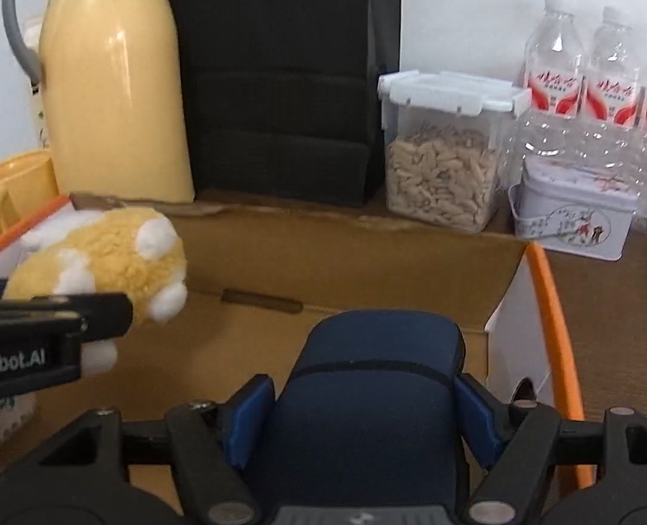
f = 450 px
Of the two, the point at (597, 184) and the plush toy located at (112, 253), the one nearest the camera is the plush toy located at (112, 253).
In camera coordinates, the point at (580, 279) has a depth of 12 inches.
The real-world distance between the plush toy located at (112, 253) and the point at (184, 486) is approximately 5 inches.
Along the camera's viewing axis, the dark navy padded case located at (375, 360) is 5 inches out.
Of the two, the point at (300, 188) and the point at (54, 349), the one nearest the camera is the point at (54, 349).
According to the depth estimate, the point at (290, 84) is 15 inches from the camera.
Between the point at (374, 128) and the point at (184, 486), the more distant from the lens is the point at (374, 128).
